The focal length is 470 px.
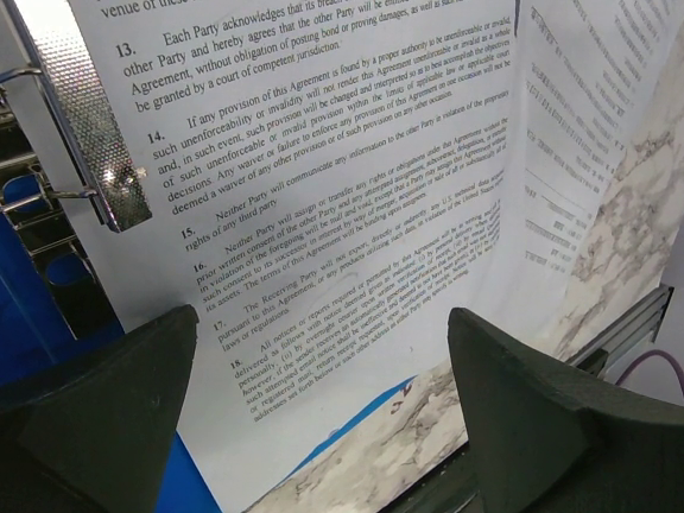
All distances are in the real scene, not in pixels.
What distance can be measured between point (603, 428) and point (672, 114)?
46.7cm

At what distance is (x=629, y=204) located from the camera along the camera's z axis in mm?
424

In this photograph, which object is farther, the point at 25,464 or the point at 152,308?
the point at 152,308

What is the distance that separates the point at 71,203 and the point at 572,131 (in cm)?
28.5

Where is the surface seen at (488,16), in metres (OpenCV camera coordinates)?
(0.063, -0.104, 0.200)

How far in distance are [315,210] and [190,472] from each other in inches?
4.35

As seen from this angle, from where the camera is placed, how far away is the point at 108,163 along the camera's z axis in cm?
9.9

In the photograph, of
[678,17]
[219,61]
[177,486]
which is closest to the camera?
[219,61]

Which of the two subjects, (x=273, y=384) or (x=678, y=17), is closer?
(x=273, y=384)

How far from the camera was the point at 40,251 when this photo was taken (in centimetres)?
11.7

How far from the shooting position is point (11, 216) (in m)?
0.110

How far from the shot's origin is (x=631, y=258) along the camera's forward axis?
19.08 inches

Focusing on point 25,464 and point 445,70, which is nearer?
point 25,464

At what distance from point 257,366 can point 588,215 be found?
296 millimetres

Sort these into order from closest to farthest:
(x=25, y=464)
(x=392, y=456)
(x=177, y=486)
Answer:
(x=25, y=464) < (x=177, y=486) < (x=392, y=456)

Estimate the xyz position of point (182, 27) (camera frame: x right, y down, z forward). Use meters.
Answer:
(-0.042, -0.060, 0.122)

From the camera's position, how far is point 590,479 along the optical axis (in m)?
0.065

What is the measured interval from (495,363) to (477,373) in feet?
0.048

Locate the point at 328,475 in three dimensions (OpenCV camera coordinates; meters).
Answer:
(-0.007, 0.115, 0.243)

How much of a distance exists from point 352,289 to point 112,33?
127 mm

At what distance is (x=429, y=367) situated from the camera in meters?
0.265

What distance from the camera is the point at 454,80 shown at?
0.198m

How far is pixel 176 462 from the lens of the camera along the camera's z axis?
170 millimetres
